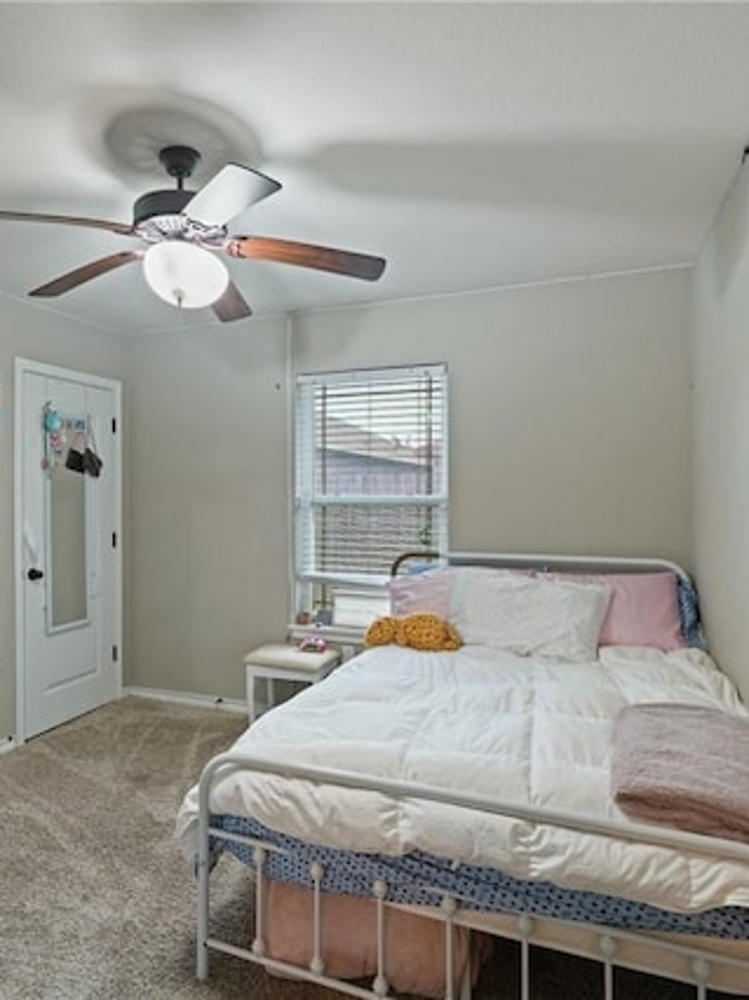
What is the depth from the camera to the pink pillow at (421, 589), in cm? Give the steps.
Edge pixels: (389, 592), (451, 592)
Actual span parallel to the image plane ≈ 31.0 cm
Span in pixels = 451 - 389 = 62 px
Focal length ≈ 670 px
Distance = focal length × actual span / span in pixels = 670 × 31.0 / 62 = 335.0 cm
